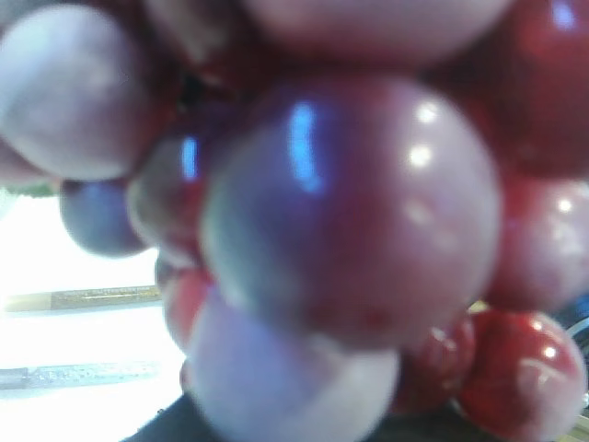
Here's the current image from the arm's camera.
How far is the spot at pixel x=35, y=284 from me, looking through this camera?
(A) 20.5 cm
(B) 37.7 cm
(B) 37.7 cm
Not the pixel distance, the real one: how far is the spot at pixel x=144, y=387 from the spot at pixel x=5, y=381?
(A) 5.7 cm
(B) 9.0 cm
(B) 9.0 cm
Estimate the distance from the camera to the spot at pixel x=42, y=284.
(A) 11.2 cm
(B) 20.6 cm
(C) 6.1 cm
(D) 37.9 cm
(D) 37.9 cm
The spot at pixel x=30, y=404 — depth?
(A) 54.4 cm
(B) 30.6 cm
(B) 30.6 cm
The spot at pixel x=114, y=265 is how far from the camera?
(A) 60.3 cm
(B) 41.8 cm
(B) 41.8 cm
